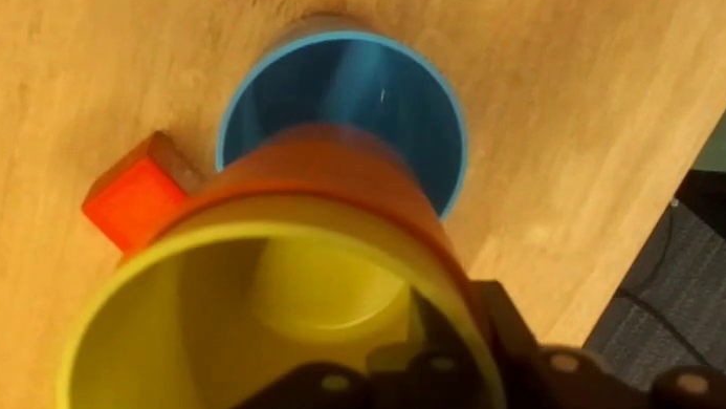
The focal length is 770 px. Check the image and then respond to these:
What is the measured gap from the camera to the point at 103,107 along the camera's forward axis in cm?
30.5

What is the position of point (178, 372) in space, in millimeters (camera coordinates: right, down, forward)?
(-44, 40, 178)

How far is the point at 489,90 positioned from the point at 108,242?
0.174 m

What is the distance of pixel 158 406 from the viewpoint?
0.547 feet

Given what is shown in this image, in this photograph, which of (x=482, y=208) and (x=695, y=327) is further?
(x=695, y=327)

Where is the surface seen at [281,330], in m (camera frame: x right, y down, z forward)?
(-0.023, 0.036, 0.217)

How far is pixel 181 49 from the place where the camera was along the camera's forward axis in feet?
0.982

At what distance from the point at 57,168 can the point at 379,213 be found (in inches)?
8.32

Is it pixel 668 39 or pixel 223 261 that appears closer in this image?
pixel 223 261

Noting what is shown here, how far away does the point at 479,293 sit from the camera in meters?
0.159

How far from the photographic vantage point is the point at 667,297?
4.010 feet

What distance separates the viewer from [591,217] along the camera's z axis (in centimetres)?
34.9

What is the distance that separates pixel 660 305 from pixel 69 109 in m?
1.110

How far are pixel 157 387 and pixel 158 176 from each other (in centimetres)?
13.5

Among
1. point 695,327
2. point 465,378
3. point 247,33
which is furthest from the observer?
point 695,327

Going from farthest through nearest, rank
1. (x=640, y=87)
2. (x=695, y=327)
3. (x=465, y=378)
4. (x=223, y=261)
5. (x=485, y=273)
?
1. (x=695, y=327)
2. (x=485, y=273)
3. (x=640, y=87)
4. (x=223, y=261)
5. (x=465, y=378)

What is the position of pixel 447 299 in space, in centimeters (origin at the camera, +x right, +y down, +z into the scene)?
(1.4, 1.6, 13.3)

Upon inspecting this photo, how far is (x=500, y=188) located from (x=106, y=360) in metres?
0.223

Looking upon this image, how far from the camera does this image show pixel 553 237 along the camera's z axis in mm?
352

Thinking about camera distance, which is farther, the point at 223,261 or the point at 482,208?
the point at 482,208

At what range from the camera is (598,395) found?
4.69 inches

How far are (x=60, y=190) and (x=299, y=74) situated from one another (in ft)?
0.369

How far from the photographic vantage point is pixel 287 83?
30.0 cm
